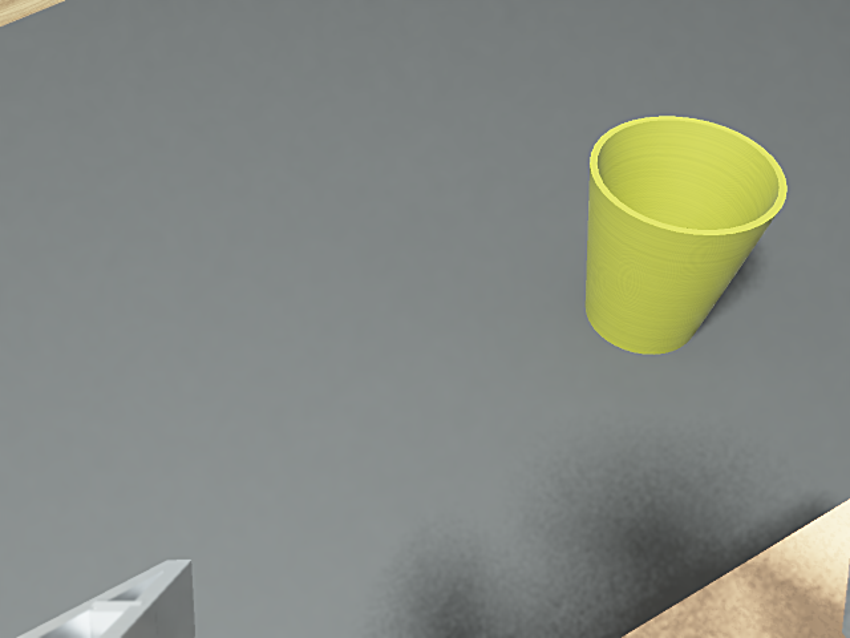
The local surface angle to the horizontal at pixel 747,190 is 82 degrees.
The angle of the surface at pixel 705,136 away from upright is 8 degrees.
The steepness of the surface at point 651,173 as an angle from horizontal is 82 degrees.
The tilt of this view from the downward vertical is 41 degrees.
